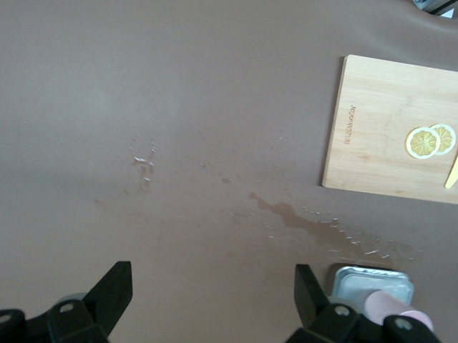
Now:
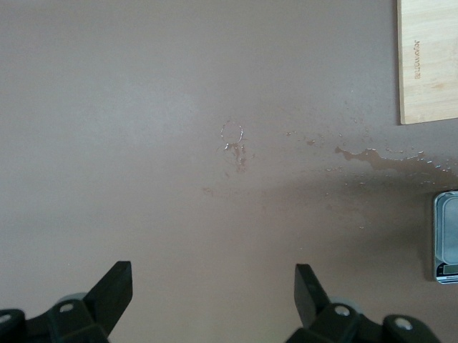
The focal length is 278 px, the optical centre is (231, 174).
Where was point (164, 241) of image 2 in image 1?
[35, 250]
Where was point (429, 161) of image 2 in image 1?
[341, 230]
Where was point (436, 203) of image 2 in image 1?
[337, 275]
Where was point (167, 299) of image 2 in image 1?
hidden
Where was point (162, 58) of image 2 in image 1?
[83, 44]
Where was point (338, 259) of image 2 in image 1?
[227, 311]
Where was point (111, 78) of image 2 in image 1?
[15, 46]
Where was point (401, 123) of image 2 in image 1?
[321, 185]
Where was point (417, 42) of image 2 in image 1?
[353, 107]
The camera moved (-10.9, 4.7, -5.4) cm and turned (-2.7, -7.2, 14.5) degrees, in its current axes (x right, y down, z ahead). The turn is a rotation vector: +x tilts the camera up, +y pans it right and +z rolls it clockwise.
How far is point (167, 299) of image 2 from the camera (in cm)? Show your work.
Match in image 1: hidden, so can't triangulate
Depth ≈ 64.3 cm
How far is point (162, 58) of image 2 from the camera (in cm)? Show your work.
Match in image 1: (83, 44)
Lens distortion: small
Corrected for the turn = (83, 44) rotated by (2.7, 7.2, -14.5) degrees = (95, 72)
Parallax in x = 95 - 162 = -67 px
Pixels from centre = 95 - 231 = -136 px
Depth = (focal length × move right - pixels from centre × move ahead) / parallax = (278 × (-10.9) - (-136) × (-5.4)) / (-67) = (-3030.2 - 734.4) / (-67) = -3764.6 / (-67) = 56.2 cm
